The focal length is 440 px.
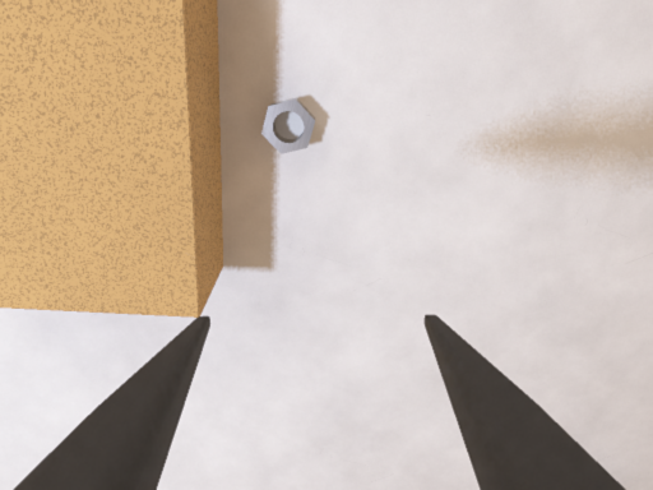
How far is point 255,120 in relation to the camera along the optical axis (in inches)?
12.07

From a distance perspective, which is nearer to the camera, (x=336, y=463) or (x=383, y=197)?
(x=383, y=197)

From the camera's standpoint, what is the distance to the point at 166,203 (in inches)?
9.77

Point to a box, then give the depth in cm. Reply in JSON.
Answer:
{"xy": [110, 156], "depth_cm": 23.7}

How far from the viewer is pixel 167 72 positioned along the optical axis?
222 mm

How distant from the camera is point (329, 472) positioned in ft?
1.437

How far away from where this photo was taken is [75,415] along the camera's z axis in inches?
15.91

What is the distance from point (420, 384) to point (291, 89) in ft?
0.901

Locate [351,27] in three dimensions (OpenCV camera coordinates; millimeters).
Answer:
(16, -141, 285)

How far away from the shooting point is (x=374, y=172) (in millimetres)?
322

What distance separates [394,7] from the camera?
28.1 centimetres

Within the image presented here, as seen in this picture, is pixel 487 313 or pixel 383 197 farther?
pixel 487 313

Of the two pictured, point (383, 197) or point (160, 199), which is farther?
point (383, 197)

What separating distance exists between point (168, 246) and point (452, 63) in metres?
0.218

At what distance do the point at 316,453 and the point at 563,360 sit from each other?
0.802 feet

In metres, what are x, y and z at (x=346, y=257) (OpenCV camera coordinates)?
(0.016, 0.010, 0.348)

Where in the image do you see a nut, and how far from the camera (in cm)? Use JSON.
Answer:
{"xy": [281, 141], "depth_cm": 29.6}

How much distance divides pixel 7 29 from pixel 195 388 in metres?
0.298

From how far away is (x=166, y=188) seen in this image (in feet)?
0.803
